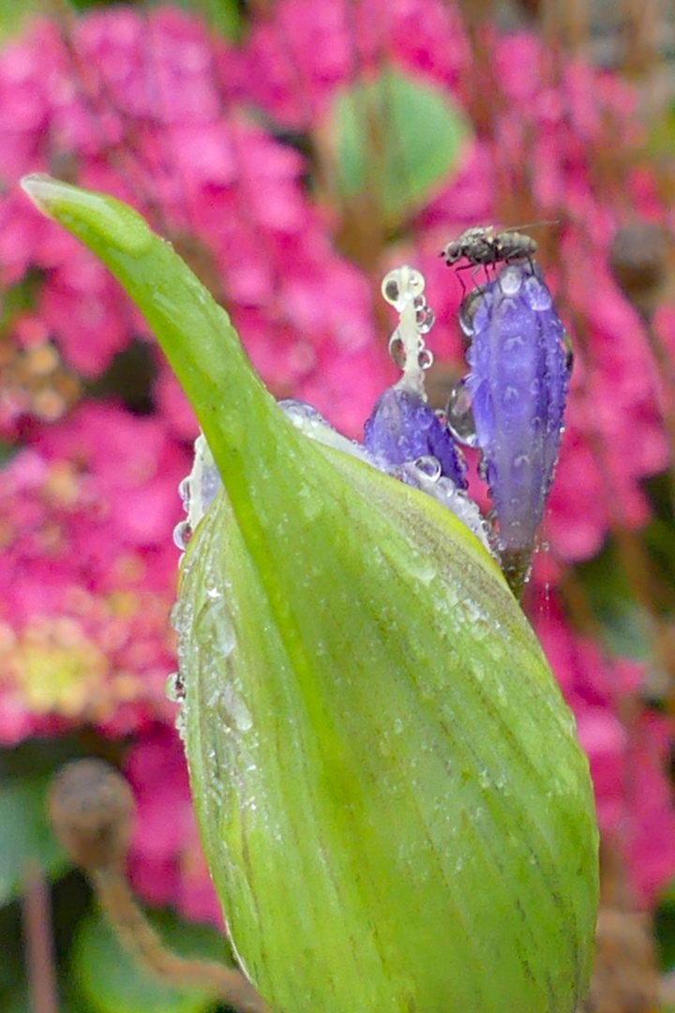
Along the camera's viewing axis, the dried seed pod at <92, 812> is 15.6 centimeters out.
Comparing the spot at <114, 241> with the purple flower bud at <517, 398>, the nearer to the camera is the spot at <114, 241>.
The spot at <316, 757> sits 11.1 centimeters from the camera.
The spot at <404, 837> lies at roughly 11.2 centimeters from the camera.
